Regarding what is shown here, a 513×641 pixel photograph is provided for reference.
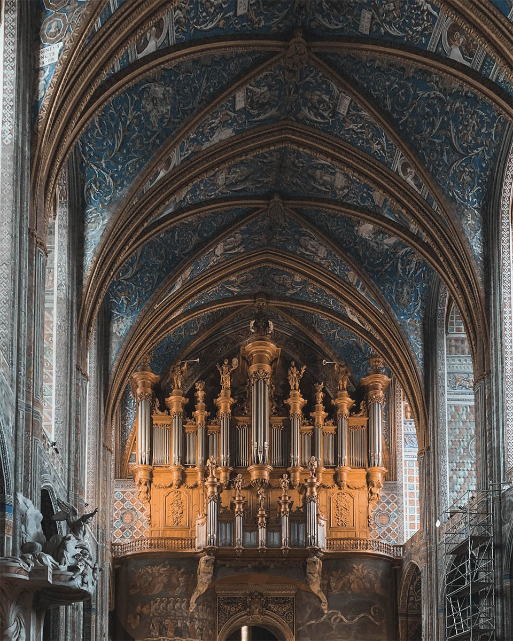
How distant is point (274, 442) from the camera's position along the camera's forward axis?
3784cm

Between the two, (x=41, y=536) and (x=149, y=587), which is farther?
(x=149, y=587)

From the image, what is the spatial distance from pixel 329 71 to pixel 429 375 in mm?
10989

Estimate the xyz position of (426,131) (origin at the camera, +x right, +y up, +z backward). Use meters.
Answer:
(3.84, 4.29, -26.88)

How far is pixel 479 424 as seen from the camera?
90.2ft

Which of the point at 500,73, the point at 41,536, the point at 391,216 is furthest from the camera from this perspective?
the point at 391,216

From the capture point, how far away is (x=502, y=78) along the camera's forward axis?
2345 centimetres

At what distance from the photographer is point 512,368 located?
26.5 meters

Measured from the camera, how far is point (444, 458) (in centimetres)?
3272

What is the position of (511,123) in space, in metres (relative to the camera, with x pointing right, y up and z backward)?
(5.40, 4.18, -25.17)

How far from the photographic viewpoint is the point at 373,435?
37.8 metres

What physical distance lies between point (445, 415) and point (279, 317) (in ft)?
27.2

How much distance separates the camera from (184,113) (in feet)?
87.8

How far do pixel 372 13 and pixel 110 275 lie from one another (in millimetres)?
9144

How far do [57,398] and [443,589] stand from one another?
11.9 meters

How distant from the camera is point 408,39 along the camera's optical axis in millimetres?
24250

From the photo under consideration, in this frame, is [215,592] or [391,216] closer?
[391,216]

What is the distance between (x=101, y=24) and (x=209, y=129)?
254 inches

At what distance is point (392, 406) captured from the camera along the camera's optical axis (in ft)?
128

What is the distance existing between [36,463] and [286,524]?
55.8 feet

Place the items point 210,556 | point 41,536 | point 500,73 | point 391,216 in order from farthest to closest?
point 210,556 → point 391,216 → point 500,73 → point 41,536

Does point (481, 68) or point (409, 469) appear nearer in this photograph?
point (481, 68)

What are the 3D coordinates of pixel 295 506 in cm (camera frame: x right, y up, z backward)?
(122, -580, -3700)
